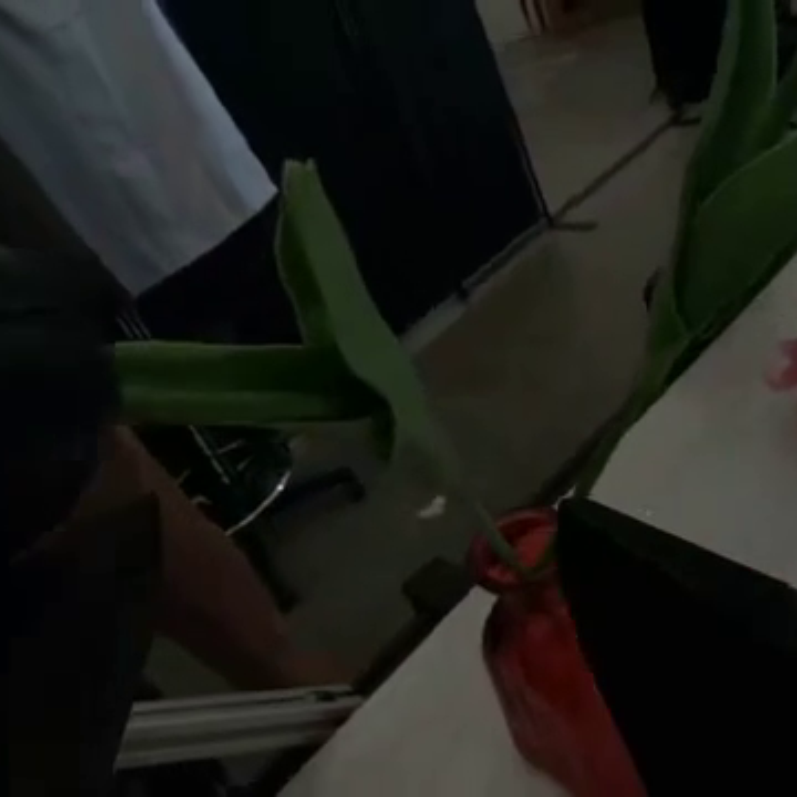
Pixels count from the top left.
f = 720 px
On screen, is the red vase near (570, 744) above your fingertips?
no
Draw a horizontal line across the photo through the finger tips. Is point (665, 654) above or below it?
below
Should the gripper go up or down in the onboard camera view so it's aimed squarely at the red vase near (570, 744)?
down
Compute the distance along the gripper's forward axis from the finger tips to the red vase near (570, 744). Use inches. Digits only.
3.6
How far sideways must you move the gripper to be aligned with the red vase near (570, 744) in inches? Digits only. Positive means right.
3.2
